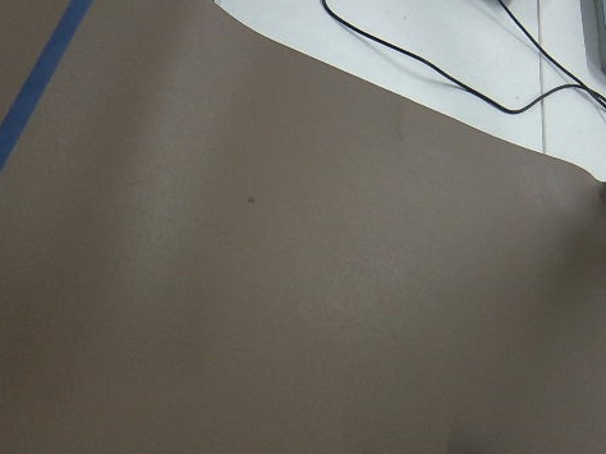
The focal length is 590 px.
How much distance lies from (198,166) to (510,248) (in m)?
0.197

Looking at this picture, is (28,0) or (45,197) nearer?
(45,197)

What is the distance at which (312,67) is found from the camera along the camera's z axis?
376 millimetres

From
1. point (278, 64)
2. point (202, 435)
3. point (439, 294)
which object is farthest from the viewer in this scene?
point (278, 64)

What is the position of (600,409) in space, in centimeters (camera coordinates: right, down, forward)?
(17.0, 10.5, 33.8)

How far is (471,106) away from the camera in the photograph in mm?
584

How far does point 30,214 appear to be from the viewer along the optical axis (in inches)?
10.60

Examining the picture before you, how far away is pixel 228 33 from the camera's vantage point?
1.187 feet

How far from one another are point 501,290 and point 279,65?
0.625 ft

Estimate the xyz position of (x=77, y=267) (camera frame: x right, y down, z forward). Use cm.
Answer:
(-10.1, 1.8, 26.6)

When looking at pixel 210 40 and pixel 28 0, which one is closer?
pixel 28 0

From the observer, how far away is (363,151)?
36.1cm

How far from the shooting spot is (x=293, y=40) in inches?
21.03

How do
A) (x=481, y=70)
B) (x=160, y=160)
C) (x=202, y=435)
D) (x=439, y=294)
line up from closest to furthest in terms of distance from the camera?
(x=202, y=435), (x=160, y=160), (x=439, y=294), (x=481, y=70)

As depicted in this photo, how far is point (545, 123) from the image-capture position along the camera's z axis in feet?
2.016

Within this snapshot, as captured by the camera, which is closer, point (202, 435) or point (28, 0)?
point (202, 435)

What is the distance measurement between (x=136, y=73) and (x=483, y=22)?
0.456 metres

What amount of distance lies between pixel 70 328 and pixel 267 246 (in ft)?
0.338

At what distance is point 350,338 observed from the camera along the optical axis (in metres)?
0.301

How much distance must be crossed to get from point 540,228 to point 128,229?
25.8 cm

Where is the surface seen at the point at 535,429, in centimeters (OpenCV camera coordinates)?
(12.4, 10.8, 31.6)

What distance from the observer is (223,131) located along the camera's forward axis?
32.9 centimetres

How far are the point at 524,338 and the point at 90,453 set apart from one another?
0.240m
